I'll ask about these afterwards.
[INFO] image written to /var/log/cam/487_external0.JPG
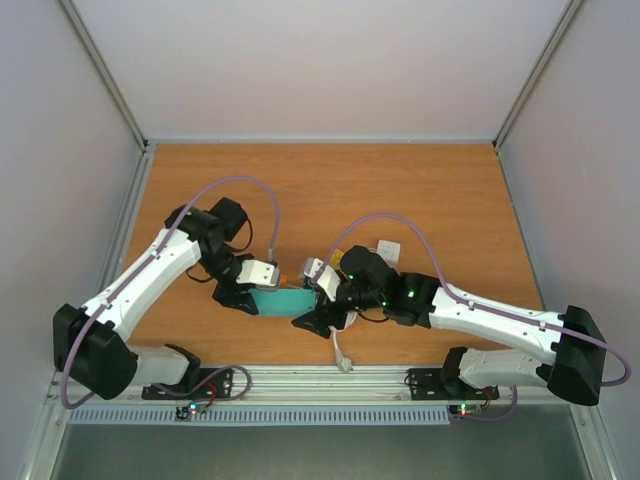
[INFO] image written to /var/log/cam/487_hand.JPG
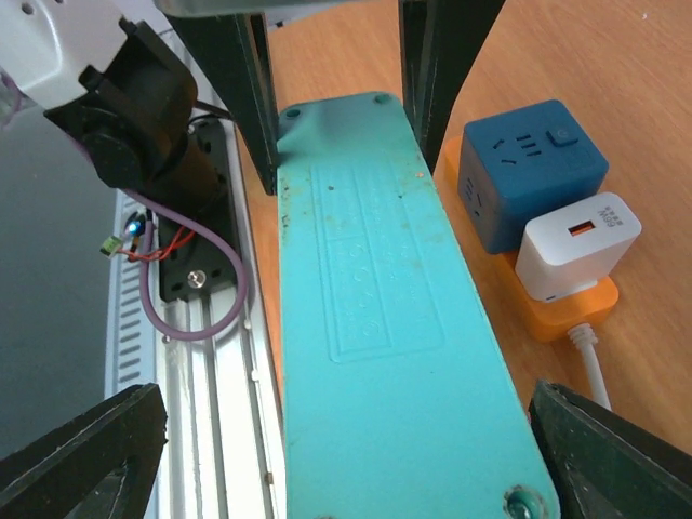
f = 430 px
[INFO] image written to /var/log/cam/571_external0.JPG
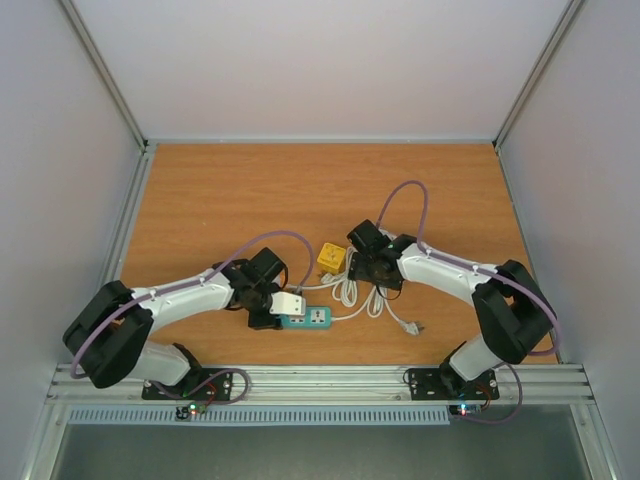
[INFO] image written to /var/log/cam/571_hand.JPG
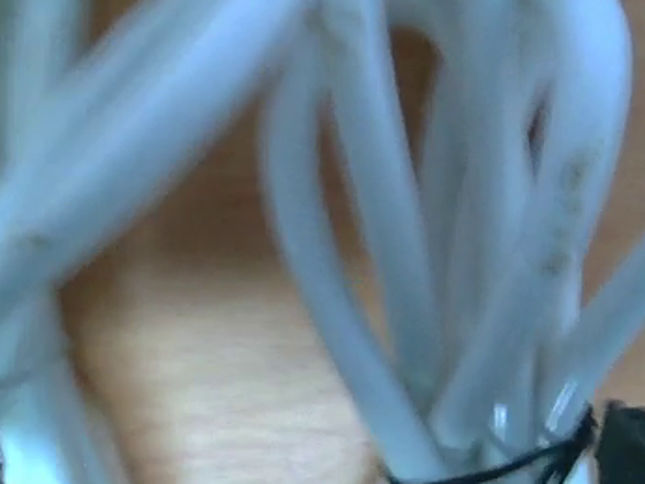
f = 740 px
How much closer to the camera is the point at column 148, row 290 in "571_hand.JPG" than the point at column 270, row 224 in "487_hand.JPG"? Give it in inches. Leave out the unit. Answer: 9.3
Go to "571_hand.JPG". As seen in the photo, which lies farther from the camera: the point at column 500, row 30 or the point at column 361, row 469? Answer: point at column 361, row 469
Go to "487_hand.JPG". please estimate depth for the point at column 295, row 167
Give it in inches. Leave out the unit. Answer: 5.7
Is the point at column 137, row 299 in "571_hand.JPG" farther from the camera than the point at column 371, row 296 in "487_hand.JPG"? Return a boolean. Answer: True
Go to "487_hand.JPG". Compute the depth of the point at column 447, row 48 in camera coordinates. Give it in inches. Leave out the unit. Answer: 4.7
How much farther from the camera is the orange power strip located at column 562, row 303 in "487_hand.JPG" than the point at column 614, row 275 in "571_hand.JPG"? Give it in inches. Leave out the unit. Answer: 5.0
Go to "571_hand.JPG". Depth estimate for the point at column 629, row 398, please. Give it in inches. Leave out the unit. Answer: 5.0
